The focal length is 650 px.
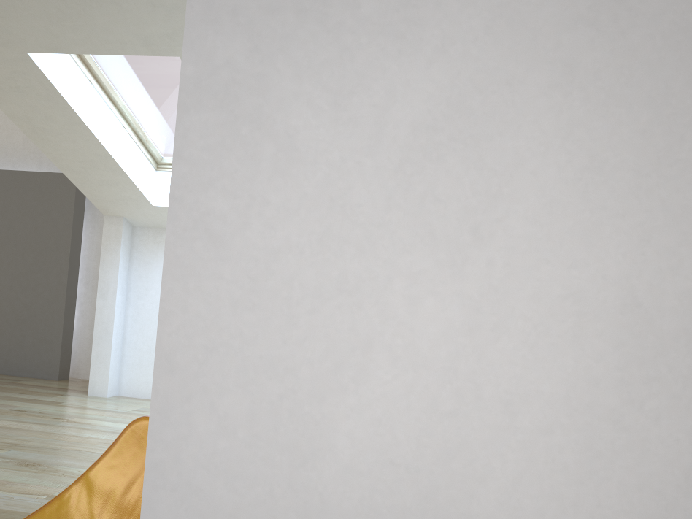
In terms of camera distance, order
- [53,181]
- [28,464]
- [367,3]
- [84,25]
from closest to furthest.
[367,3]
[28,464]
[84,25]
[53,181]

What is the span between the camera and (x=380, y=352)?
26cm

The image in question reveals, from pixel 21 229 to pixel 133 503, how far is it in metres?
6.74

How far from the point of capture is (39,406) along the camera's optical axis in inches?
216

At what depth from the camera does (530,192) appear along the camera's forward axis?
257 mm

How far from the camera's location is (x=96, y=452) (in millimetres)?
4041

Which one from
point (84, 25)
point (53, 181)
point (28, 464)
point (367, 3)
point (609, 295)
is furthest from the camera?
point (53, 181)

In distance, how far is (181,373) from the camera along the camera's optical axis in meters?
0.28

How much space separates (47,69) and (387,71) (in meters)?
4.92

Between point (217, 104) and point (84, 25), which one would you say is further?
point (84, 25)

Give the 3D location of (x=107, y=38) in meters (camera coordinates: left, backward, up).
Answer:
(1.44, -4.15, 1.34)

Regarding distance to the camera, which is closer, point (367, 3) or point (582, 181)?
point (582, 181)

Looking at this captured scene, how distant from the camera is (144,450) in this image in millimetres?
1457

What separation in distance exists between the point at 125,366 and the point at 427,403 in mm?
6558

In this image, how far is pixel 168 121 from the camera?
18.0 ft

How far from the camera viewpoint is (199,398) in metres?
0.28

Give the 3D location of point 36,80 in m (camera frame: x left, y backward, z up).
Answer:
(2.10, -4.66, 1.21)

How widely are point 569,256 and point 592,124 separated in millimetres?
53

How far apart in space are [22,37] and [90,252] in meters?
3.58

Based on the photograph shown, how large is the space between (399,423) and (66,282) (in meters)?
7.56

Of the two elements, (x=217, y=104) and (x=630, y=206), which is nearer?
(x=630, y=206)

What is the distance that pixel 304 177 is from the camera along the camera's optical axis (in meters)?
0.28

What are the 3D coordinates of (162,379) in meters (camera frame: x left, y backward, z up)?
(0.08, -0.28, -0.05)
